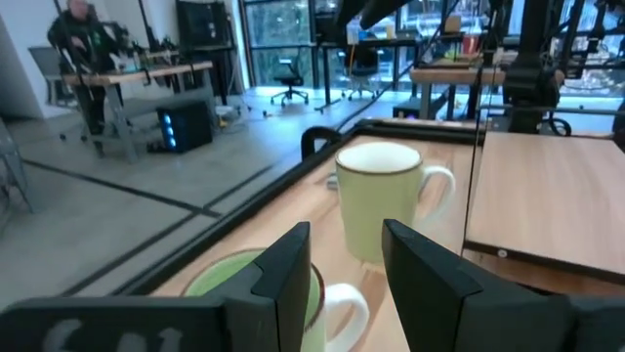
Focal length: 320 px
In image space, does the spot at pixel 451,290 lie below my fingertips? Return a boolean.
true

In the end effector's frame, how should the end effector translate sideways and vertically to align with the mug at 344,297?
right 0.008 m, down 0.088 m

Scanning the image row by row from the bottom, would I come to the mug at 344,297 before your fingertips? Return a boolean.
true

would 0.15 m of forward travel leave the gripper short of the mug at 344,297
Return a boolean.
false

